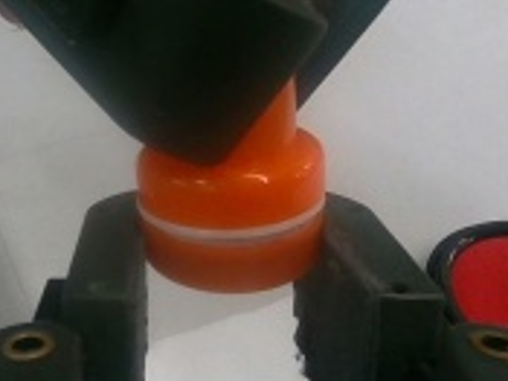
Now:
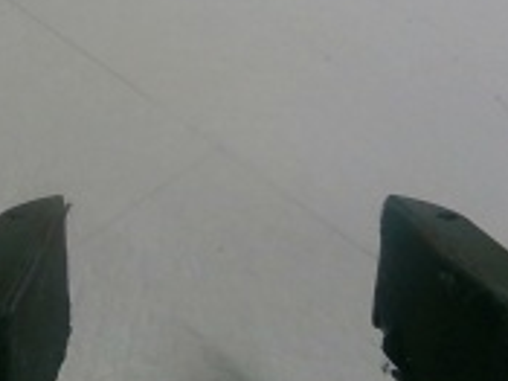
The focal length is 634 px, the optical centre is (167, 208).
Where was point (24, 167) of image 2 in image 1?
out of view
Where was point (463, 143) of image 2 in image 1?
out of view
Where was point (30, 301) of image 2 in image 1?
on the gripper
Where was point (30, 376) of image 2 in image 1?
on the gripper
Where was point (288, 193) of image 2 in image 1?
out of view
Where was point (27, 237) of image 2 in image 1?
on the gripper
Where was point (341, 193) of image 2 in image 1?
out of view
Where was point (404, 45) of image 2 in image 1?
out of view
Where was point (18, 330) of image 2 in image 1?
on the gripper
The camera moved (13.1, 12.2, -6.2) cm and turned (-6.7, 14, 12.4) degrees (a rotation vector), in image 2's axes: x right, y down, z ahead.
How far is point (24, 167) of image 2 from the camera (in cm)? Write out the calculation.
In image 1: out of view, so can't triangulate
Depth by eye ≈ 17.2 cm
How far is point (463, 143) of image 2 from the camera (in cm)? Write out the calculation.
In image 1: out of view, so can't triangulate
Depth by eye ≈ 18.8 cm
